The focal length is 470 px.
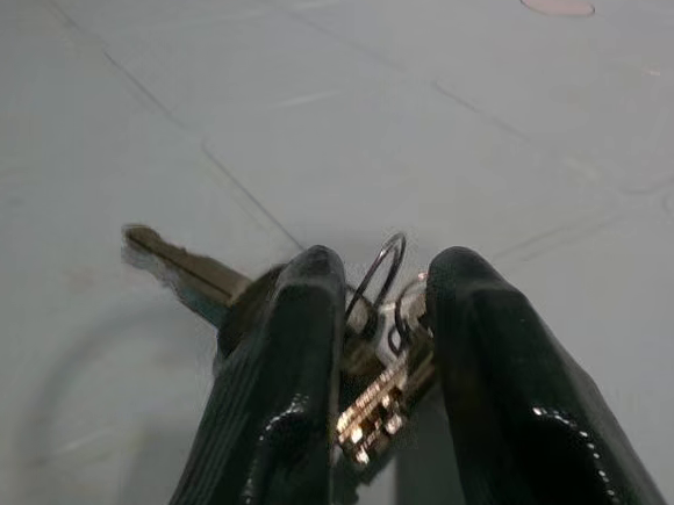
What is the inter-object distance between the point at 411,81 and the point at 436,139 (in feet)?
0.16

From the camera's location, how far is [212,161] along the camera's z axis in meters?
0.17

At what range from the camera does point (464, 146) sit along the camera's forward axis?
0.18 m

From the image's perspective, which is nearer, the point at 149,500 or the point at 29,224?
the point at 149,500

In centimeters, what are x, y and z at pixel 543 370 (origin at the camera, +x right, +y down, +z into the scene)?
(2.7, 1.6, 6.2)

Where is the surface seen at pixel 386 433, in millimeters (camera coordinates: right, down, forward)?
(10, 36, 96)

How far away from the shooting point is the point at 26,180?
154 mm

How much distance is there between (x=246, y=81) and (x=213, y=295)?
4.94 inches

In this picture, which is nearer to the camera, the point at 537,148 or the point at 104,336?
the point at 104,336

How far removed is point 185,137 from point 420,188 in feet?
0.29

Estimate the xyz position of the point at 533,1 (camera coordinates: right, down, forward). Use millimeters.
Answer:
(133, -169, 312)

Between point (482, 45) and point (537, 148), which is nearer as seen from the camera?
point (537, 148)

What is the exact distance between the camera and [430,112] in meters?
0.20

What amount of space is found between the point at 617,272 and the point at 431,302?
0.07m

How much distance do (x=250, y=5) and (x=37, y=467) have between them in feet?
0.86

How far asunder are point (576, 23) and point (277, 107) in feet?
0.70

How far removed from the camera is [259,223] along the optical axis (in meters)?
0.14

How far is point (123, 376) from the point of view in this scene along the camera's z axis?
0.357 ft

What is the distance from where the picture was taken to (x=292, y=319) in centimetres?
7.2

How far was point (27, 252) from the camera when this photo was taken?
132mm

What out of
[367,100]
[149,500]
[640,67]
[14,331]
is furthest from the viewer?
[640,67]

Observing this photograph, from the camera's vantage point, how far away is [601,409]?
0.204ft

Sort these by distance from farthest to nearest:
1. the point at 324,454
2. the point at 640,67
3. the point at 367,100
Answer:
the point at 640,67
the point at 367,100
the point at 324,454
